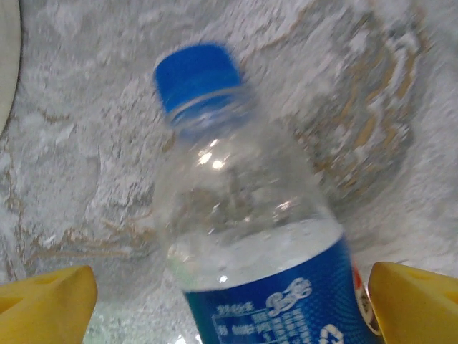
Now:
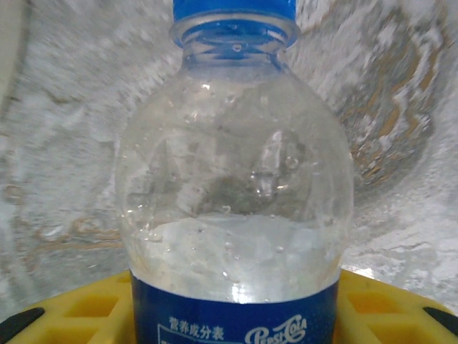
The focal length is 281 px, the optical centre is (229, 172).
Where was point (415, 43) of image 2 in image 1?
[389, 48]
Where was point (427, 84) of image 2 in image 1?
[404, 91]
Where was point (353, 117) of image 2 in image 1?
[326, 128]
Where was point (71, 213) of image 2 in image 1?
[63, 222]
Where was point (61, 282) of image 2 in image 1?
hidden
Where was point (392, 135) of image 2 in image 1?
[368, 146]
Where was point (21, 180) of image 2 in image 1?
[22, 192]
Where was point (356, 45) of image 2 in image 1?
[326, 54]
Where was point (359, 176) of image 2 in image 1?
[334, 189]
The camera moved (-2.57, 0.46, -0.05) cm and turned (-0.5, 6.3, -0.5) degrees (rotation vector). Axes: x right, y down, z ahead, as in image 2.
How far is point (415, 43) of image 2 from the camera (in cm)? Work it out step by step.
Same point in image 1: (389, 48)
Lens distortion: small
Corrected for the turn = (389, 48) rotated by (0.5, -6.3, 0.5) degrees = (352, 53)
Disparity in x = 352 - 415 = -63 px
Pixels from centre = 352 - 229 = 123 px
Depth = (focal length × move right - pixels from centre × move ahead) / disparity = (281 × (-2.57) - 123 × (-0.05)) / (-63) = (-722.17 - (-6.15)) / (-63) = -716.02 / (-63) = 11.4 cm
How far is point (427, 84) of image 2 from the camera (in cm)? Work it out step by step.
Same point in image 1: (404, 91)
Lens distortion: small
Corrected for the turn = (404, 91) rotated by (0.5, -6.3, 0.5) degrees = (365, 95)
Disparity in x = 365 - 427 = -62 px
Pixels from centre = 365 - 229 = 136 px
Depth = (focal length × move right - pixels from centre × move ahead) / disparity = (281 × (-2.57) - 136 × (-0.05)) / (-62) = (-722.17 - (-6.8)) / (-62) = -715.37 / (-62) = 11.5 cm
